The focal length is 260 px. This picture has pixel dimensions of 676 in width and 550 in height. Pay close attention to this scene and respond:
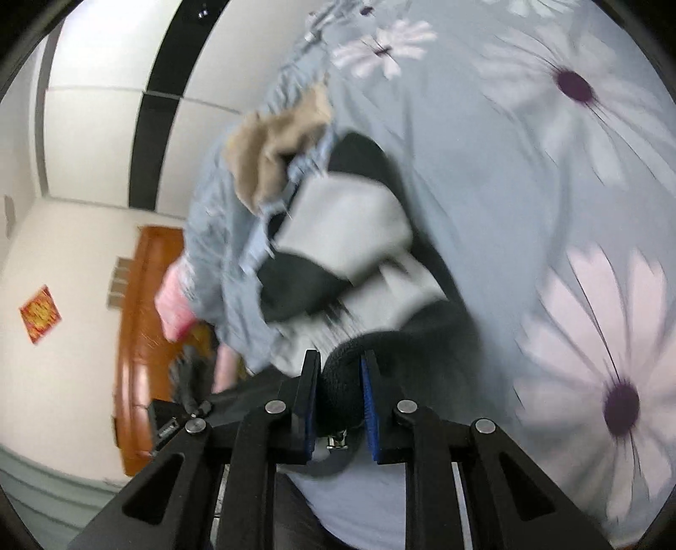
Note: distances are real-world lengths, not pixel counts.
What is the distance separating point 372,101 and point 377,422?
0.386 m

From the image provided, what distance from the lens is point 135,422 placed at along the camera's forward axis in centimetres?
95.9

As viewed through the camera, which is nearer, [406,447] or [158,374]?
[406,447]

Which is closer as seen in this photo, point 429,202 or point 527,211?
point 527,211

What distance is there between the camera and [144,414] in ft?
3.349

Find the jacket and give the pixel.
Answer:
(350, 237)

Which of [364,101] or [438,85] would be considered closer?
[438,85]

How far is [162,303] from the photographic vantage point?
91.2 centimetres

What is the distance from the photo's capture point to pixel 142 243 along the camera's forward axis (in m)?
1.543

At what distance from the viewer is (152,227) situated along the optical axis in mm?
1648

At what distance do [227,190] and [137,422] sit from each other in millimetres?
1339

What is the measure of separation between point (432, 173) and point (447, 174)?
1.8cm

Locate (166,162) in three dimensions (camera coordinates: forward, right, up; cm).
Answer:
(146.0, -127.3, 94.9)

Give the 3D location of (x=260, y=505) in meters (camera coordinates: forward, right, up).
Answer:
(0.040, -0.017, -0.047)

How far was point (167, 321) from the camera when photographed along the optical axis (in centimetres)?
90.7

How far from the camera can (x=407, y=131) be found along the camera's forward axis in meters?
0.253

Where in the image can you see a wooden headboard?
(139, 321)

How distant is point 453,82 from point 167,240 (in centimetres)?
205.4

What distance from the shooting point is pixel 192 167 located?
62.11 inches
